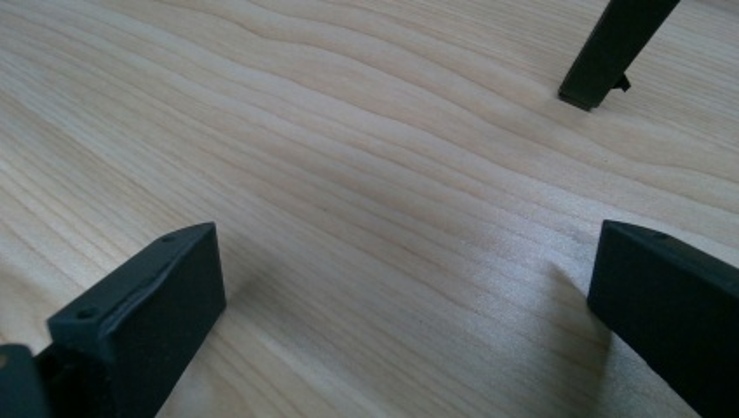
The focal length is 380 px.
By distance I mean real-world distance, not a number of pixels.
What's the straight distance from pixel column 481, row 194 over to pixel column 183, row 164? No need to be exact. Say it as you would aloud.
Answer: Nine centimetres
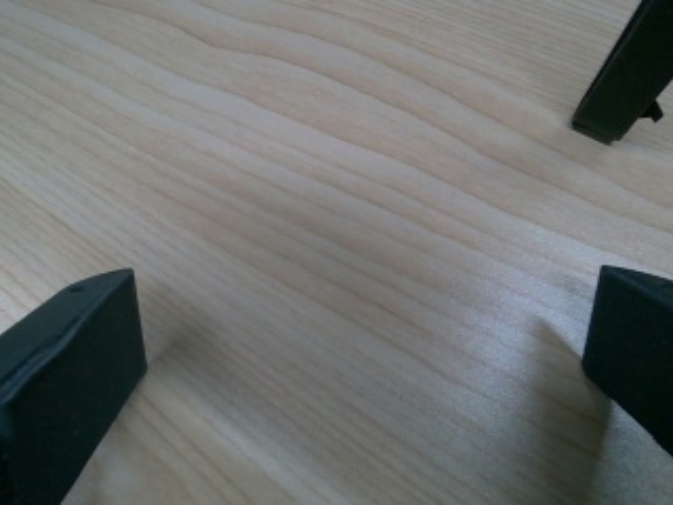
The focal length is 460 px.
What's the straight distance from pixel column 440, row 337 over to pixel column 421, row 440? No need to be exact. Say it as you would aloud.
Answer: Two centimetres
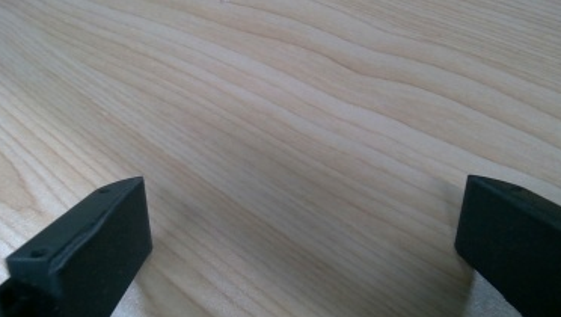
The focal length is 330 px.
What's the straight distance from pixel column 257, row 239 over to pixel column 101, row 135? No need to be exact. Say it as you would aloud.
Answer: Seven centimetres
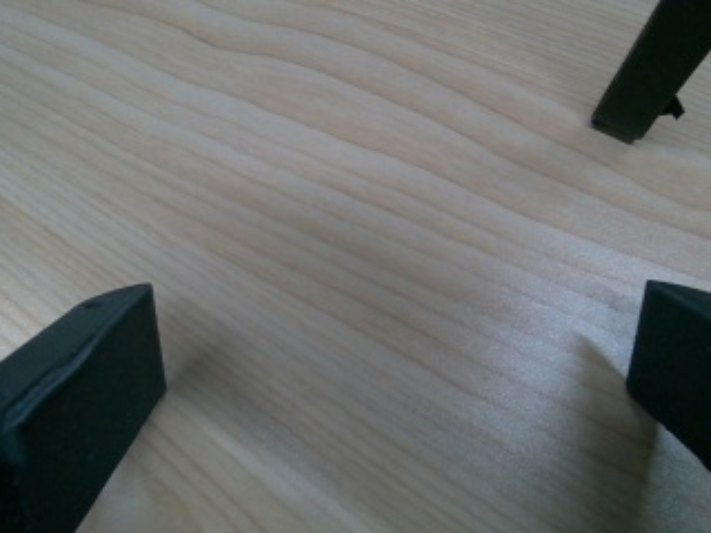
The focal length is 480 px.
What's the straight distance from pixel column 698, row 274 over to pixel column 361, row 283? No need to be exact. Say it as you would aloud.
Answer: Seven centimetres
